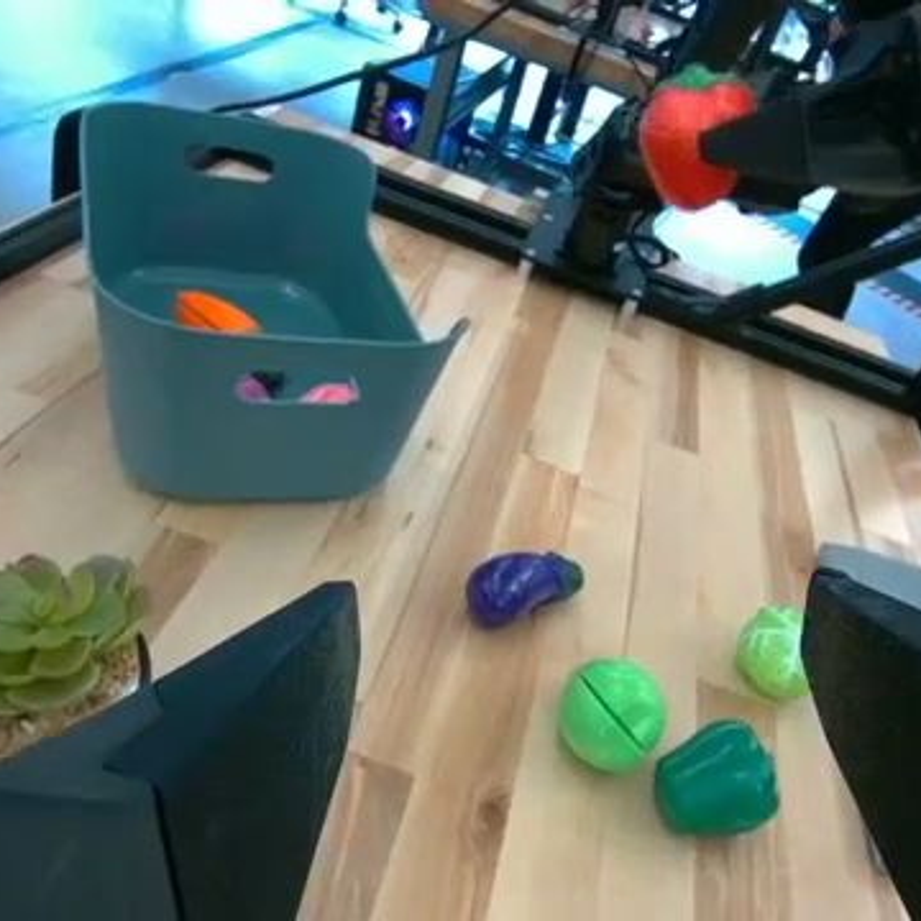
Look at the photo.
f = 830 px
Query: Position of the dark green toy pepper w.r.t. the fingertips, camera axes x right, y down, z forward, in m.
Result: (0.086, 0.116, 0.260)
